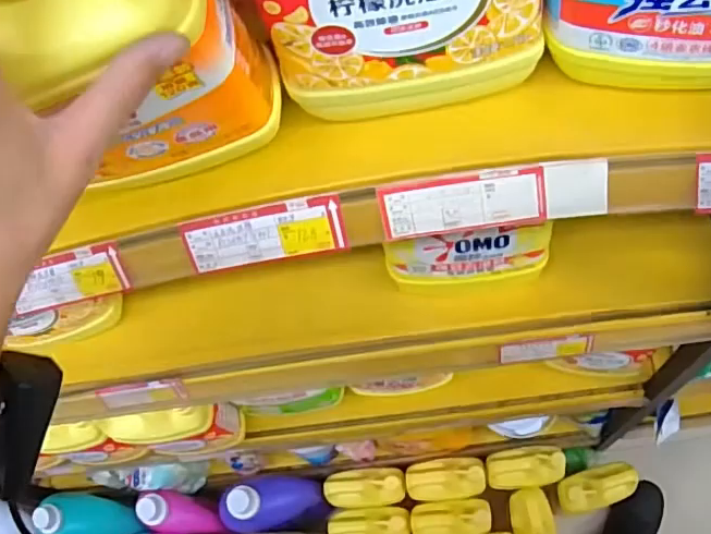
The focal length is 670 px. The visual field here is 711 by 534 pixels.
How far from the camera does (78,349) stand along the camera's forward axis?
0.682m

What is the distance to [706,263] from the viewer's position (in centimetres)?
59.7

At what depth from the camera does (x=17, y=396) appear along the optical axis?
10.65 inches

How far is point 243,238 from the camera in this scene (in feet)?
1.262

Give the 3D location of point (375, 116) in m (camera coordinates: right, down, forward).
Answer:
(0.011, -0.085, 0.373)

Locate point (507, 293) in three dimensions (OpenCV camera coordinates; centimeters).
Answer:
(14.1, 2.2, 61.5)

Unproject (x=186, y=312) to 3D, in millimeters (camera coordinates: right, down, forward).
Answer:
(-168, 43, 655)

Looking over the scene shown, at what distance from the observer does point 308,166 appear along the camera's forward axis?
1.228ft

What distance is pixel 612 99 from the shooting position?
0.373m

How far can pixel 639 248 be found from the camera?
623mm

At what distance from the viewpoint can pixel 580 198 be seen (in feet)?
1.192

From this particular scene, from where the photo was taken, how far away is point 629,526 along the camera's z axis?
119.5cm

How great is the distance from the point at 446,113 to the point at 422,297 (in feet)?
0.890
